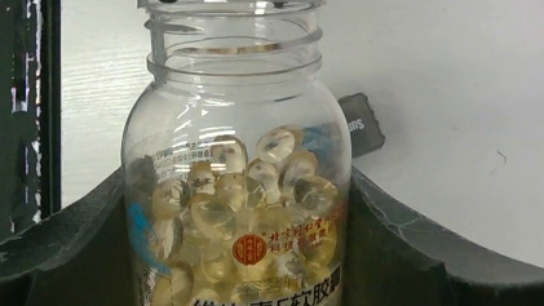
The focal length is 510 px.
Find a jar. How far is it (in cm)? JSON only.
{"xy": [237, 138], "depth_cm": 8.8}
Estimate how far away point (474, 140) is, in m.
0.348
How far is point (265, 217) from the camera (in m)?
0.092
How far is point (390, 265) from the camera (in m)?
0.083
